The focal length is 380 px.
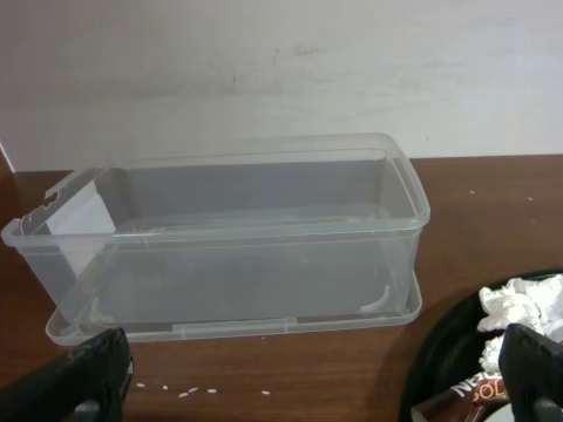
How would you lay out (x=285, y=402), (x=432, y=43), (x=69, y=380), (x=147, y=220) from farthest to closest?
(x=432, y=43) → (x=147, y=220) → (x=285, y=402) → (x=69, y=380)

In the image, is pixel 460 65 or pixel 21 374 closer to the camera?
pixel 21 374

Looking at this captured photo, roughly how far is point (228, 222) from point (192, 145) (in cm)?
21.6

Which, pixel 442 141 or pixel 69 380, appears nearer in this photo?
pixel 69 380

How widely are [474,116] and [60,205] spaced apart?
550 millimetres

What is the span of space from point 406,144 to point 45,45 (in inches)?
21.88

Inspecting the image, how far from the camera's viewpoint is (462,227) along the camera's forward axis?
1.389 ft

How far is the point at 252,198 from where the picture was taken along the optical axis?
0.47 meters

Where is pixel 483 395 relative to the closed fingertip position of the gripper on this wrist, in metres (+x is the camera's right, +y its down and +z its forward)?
(0.109, 0.074, 0.114)

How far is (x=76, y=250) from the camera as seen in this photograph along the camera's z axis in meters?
0.29

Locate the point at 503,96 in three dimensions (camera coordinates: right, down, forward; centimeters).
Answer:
(33.3, -17.2, 53.8)

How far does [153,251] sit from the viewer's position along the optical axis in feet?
0.93

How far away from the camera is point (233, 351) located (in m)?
0.31

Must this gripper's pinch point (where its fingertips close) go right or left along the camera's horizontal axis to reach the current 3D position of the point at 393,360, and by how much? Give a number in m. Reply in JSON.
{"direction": "right", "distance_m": 0.077}

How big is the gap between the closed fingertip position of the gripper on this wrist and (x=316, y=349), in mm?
220

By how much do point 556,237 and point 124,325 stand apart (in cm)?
44.4

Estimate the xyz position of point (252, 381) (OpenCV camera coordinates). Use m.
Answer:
(-0.021, 0.125, 0.282)

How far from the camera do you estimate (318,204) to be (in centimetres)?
46.3

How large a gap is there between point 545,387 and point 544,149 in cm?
63.4

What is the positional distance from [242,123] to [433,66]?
11.78 inches

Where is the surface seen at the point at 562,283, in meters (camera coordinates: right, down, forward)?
(0.226, 0.058, 0.283)

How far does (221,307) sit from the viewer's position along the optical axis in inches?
12.60

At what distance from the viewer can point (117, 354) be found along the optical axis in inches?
3.66

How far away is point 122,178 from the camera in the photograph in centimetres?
44.6

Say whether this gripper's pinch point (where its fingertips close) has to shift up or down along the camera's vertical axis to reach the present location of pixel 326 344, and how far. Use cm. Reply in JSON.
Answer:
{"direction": "down", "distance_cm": 7.3}

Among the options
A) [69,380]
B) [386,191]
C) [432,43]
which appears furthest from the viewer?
[432,43]

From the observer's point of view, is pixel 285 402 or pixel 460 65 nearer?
pixel 285 402
